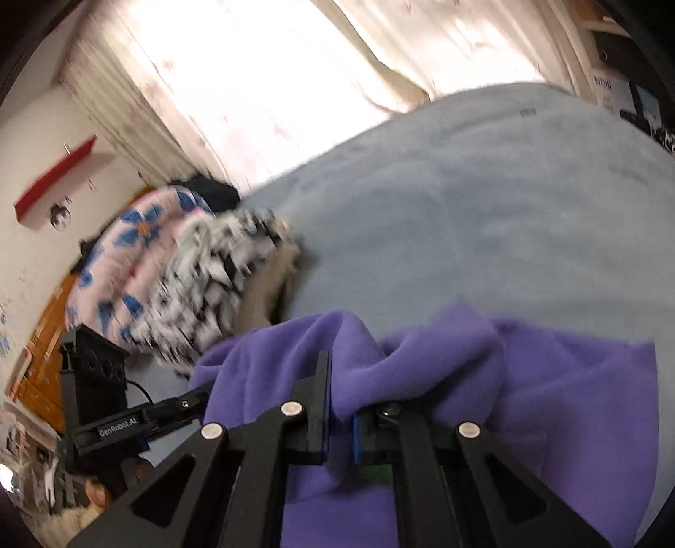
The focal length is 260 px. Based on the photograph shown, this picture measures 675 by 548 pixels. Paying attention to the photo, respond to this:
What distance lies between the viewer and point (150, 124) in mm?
899

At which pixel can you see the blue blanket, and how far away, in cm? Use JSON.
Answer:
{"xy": [464, 211], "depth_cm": 31.5}

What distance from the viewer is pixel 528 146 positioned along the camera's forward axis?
30.7cm

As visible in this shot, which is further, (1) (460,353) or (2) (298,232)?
(2) (298,232)

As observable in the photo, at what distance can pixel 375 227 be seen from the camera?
1.324 feet

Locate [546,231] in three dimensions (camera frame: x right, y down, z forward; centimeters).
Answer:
(23.8, -6.7, 21.9)

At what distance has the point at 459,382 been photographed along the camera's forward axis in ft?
0.320

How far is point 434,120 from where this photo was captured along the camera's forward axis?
0.573 meters

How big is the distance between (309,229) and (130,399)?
80.0 cm

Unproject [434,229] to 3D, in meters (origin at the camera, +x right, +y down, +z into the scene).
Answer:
(0.130, -0.083, 0.328)

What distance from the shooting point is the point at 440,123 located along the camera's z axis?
0.541 meters

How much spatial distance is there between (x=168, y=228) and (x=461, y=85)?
1212mm

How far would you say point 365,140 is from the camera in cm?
74.7

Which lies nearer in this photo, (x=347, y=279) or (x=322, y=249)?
(x=347, y=279)

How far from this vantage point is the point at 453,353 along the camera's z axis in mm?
93

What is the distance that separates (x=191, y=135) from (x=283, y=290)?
1152 millimetres

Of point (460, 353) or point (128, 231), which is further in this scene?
point (128, 231)

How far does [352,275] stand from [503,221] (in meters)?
0.220

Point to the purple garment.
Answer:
[570,401]
